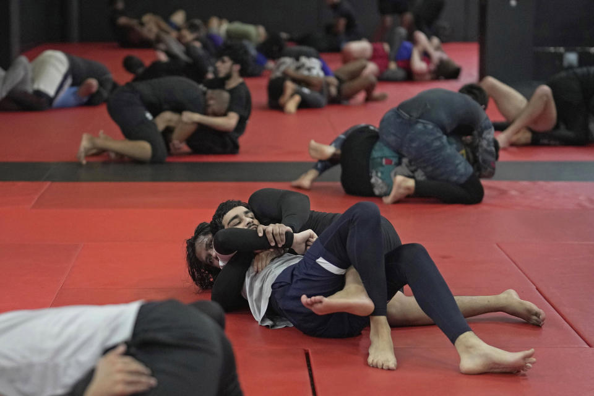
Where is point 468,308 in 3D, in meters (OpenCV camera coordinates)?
(0.73, 0.47, 6.21)

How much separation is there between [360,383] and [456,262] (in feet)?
8.40

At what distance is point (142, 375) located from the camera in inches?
145

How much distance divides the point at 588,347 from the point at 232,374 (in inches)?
79.0

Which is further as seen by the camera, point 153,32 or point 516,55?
point 153,32

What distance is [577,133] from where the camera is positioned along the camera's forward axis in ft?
43.5

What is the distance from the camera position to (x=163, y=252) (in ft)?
26.0

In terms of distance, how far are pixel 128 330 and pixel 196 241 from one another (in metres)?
2.73

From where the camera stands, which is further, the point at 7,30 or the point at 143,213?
the point at 7,30

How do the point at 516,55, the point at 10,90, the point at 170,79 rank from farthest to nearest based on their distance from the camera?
1. the point at 516,55
2. the point at 10,90
3. the point at 170,79

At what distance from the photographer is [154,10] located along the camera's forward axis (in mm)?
29799

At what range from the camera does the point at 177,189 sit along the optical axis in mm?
10590

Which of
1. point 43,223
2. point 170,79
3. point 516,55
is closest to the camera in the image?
point 43,223

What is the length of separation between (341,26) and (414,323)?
20678mm

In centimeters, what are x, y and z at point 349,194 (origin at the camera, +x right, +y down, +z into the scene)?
(37, -2, 1034)

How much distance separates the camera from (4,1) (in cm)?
1921

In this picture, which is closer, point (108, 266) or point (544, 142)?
point (108, 266)

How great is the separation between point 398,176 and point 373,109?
24.3 ft

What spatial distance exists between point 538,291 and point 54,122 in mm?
9137

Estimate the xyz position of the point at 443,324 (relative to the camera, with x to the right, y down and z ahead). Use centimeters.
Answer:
(55, 47, 544)

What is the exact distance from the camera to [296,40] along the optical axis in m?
27.6

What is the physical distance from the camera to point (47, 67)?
15.8 metres

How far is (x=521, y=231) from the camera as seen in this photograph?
28.9 ft
